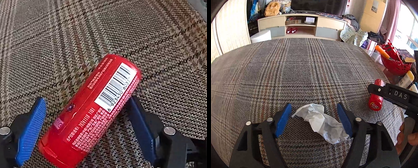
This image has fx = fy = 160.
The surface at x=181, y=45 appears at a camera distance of fourteen centimetres.
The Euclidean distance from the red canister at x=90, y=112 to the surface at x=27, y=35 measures fifteen centimetres.
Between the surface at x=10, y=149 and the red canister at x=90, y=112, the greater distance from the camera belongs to the red canister at x=90, y=112.
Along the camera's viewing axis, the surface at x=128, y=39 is fifteen centimetres out.
